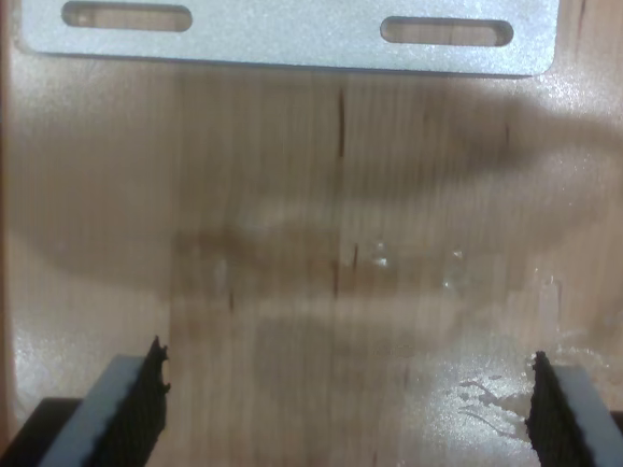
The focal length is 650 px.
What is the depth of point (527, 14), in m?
0.15
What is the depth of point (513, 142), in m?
0.16
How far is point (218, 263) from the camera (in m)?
0.17
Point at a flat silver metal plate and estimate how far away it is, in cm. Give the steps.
Position in the image: (292, 3)
Edge pixels: (22, 13), (557, 13)
Apparent size = 557 - 22 = 535 px
True size ≈ 12.3 cm
Distance = focal length · true size / apparent size = 650 · 12.3 / 535 = 14.9 cm
